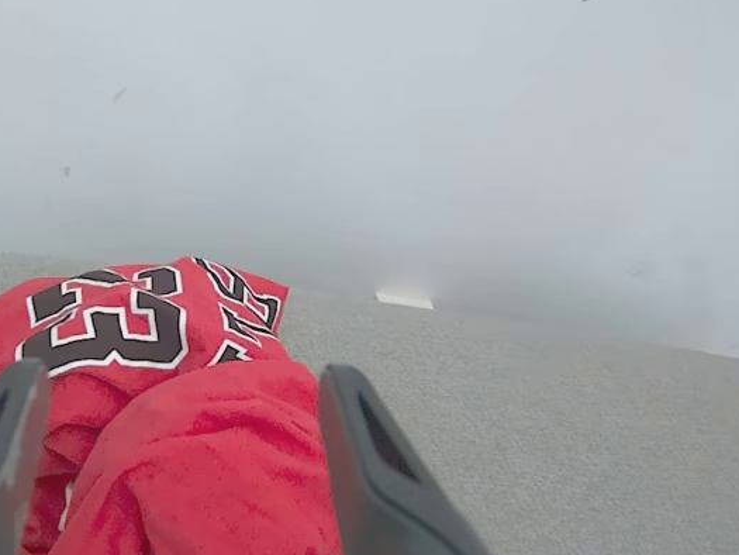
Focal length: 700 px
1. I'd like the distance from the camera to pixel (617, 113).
0.713 m.
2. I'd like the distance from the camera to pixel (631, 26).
0.653 m.
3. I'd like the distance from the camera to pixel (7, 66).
0.532 m.
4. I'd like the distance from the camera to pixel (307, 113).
0.635 m.
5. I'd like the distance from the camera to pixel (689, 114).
0.734 m.
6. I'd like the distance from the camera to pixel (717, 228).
0.853 m.
